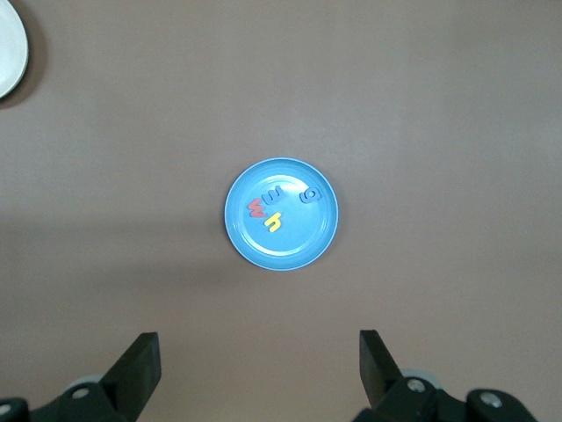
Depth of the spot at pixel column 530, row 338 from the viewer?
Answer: The spot at pixel column 530, row 338 sits about 0.66 m away.
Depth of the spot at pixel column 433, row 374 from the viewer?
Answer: The spot at pixel column 433, row 374 sits about 0.66 m away.
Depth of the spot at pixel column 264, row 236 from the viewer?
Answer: The spot at pixel column 264, row 236 sits about 0.61 m away.
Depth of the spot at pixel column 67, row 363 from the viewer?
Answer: The spot at pixel column 67, row 363 sits about 0.62 m away.
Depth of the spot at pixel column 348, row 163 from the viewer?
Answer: The spot at pixel column 348, row 163 sits about 0.61 m away.
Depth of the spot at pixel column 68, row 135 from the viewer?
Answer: The spot at pixel column 68, row 135 sits about 0.58 m away.
